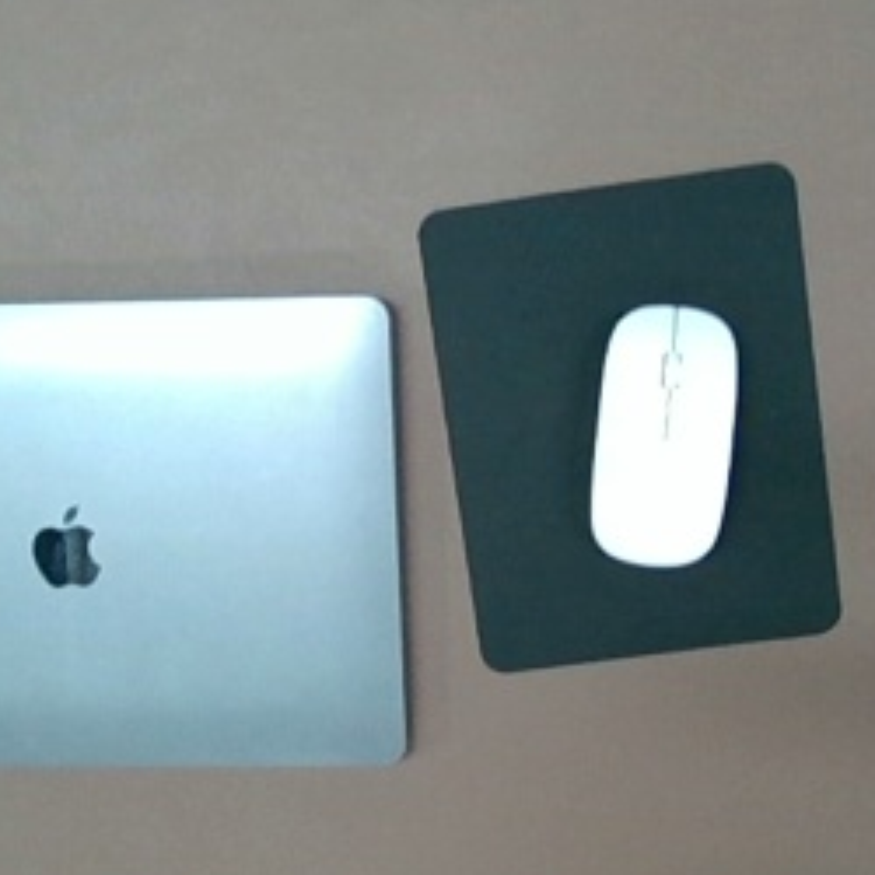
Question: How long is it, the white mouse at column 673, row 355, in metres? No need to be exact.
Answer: around 0.11 metres

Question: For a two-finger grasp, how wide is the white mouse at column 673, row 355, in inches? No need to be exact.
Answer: around 2 inches

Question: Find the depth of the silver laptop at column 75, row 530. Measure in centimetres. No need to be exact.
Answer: around 61 centimetres

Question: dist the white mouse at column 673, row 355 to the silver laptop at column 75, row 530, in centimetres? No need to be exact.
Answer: around 28 centimetres

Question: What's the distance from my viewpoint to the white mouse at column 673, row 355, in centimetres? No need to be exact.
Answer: around 57 centimetres

